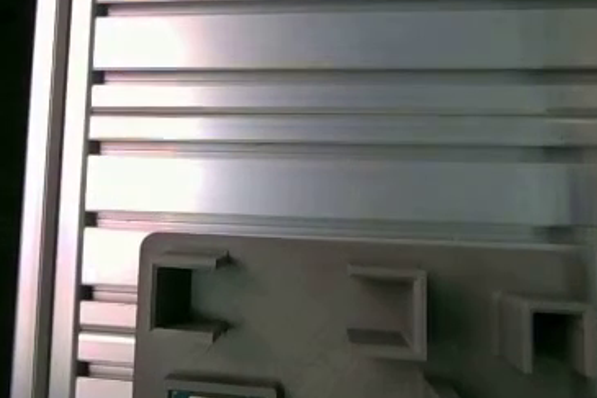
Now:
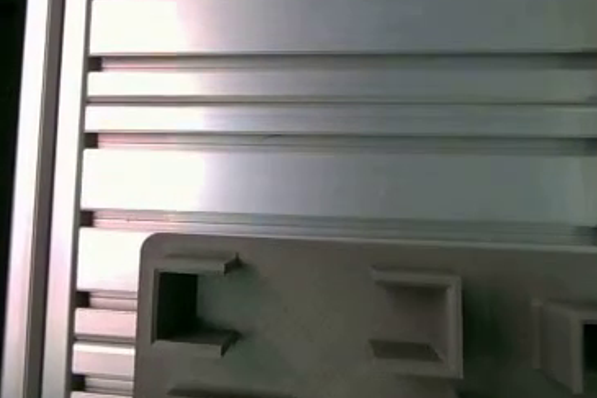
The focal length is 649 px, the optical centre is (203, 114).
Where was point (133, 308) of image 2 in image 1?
[133, 301]
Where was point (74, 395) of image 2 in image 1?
[79, 380]
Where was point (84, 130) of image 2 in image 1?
[88, 138]
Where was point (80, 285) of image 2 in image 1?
[85, 280]
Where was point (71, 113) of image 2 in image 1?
[76, 123]
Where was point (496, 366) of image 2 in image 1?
[461, 352]
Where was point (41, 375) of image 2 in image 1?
[49, 362]
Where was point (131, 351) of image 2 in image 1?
[131, 339]
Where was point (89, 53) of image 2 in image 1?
[93, 67]
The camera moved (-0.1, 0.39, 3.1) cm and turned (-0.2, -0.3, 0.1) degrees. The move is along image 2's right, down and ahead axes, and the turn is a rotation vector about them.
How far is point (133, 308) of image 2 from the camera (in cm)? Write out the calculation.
In image 1: (133, 301)
Lens distortion: small
Without the rotation = (133, 301) rotated by (0.2, 0.3, -0.1) degrees = (137, 299)
Shift in y = 299 − 308 = -9 px, too small to triangulate
Depth by eye ≈ 31.2 cm
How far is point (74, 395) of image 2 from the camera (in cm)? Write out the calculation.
In image 1: (79, 380)
Lens distortion: small
Without the rotation = (79, 380) rotated by (0.2, 0.3, -0.1) degrees = (83, 377)
Shift in y = 377 − 395 = -18 px
Pixels from centre = 377 − 114 = 263 px
Depth = (focal length × move down − pixels from centre × move ahead) ÷ shift = (649 × 0.39 − 263 × 3.1) ÷ (-18) = (253.11 − 815.3) ÷ (-18) = -562.19 ÷ (-18) = 31.2 cm
